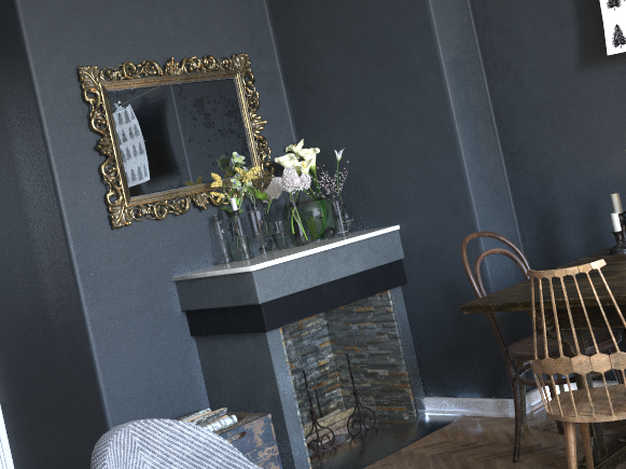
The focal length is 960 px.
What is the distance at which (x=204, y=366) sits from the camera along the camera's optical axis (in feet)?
15.3

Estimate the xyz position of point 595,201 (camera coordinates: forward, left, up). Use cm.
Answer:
(438, -129, 15)

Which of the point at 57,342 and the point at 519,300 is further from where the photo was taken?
the point at 57,342

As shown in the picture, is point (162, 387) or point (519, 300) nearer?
point (519, 300)

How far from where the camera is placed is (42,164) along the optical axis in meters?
4.31

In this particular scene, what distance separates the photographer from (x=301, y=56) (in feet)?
16.8

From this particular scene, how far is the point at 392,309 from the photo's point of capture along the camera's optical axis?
15.9 ft

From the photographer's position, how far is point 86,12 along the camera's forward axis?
14.6ft

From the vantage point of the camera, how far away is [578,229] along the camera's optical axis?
14.7 feet

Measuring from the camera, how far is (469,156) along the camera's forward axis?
178 inches

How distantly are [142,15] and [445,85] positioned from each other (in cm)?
153

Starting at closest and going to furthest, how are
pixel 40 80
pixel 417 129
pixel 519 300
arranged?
pixel 519 300
pixel 40 80
pixel 417 129

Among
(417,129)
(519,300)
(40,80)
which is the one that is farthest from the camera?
(417,129)

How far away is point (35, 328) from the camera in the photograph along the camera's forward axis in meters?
4.66

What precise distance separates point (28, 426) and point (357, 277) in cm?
186

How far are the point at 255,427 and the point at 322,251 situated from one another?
0.88 m

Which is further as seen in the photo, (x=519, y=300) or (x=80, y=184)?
(x=80, y=184)

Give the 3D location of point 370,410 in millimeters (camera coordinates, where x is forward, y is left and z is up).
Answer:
(5107, -301, -928)

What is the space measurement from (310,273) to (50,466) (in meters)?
1.68

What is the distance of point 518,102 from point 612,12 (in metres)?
0.67

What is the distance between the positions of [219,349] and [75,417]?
75 centimetres

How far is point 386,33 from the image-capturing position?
4673 millimetres

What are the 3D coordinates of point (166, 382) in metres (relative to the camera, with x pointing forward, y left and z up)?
(4.55, 0.70, -0.70)
